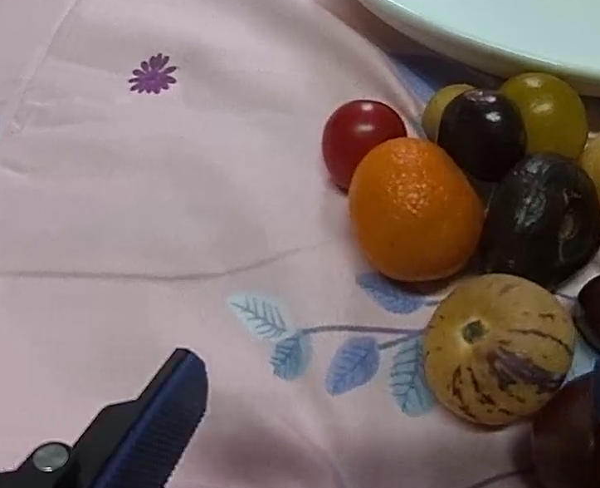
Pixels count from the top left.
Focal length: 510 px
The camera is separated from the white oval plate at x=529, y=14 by 227 mm.
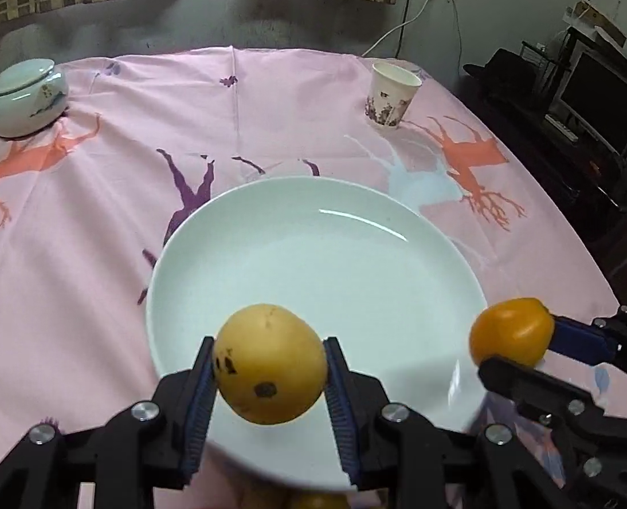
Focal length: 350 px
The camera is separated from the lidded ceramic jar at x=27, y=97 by 314 mm.
